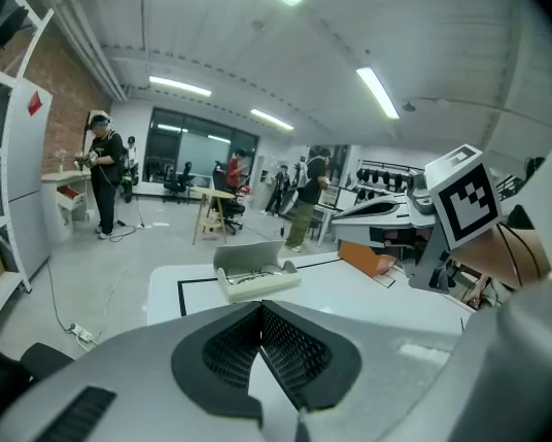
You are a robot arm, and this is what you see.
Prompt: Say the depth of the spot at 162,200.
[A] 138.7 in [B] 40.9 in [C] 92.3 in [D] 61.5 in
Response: [A] 138.7 in

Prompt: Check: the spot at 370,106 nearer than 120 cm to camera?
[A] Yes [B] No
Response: [B] No

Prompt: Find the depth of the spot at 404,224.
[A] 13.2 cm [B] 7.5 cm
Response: [A] 13.2 cm

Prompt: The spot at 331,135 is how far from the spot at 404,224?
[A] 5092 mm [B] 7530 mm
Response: [A] 5092 mm

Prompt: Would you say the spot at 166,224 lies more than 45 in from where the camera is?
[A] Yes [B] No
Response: [A] Yes

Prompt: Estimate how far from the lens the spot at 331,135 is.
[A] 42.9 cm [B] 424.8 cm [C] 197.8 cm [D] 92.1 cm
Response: [B] 424.8 cm

